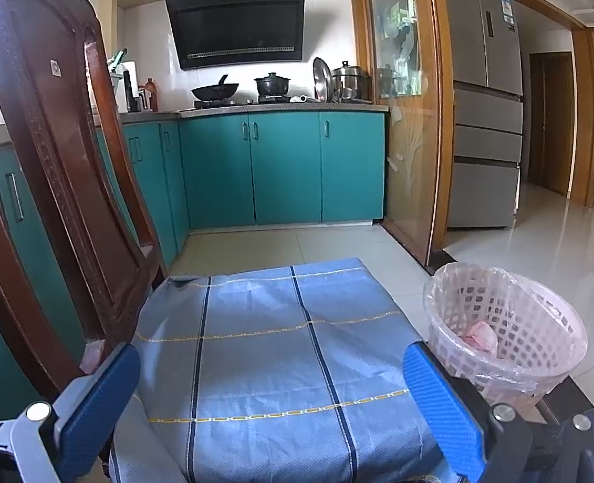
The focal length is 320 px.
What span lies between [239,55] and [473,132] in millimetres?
1720

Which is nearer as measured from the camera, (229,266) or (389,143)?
(229,266)

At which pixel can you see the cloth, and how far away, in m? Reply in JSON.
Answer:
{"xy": [273, 363], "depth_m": 0.406}

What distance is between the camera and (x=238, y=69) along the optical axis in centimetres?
212.9

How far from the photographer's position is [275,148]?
1.91 metres

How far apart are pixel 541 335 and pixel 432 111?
1258 mm

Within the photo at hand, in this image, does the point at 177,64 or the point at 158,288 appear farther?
the point at 177,64

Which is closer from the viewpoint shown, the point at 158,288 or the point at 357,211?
the point at 158,288

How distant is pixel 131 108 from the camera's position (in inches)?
49.39

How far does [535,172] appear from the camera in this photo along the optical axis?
12.871ft

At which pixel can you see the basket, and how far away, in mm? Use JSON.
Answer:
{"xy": [506, 331], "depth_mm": 505}

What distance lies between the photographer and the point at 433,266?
1.58 metres

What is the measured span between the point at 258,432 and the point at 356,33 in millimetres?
2624

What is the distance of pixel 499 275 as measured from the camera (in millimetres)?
510

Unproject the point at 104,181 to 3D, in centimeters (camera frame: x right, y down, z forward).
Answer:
(-27.1, -8.9, 39.5)

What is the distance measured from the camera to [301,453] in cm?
27.6

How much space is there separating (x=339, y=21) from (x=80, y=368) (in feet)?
8.85

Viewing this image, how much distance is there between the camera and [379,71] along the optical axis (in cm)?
195.7

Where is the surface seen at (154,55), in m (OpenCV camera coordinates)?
(-1.068, -1.465, 2.024)
